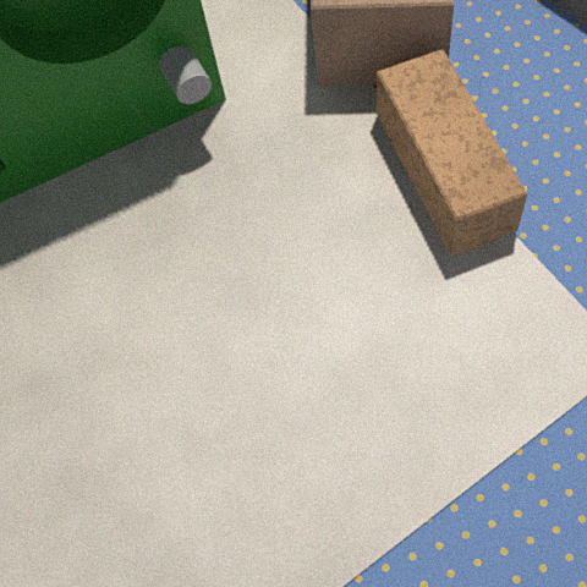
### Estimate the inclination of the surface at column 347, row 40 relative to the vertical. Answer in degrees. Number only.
0

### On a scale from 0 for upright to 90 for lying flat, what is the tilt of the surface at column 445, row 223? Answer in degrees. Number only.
0

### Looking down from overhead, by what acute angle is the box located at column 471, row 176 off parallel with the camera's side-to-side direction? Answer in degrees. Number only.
69

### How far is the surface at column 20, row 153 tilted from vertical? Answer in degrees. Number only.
0

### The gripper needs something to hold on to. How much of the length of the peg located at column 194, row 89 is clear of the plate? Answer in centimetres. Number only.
1.4

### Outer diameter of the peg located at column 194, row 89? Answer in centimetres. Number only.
1.2

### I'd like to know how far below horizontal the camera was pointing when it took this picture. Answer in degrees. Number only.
64

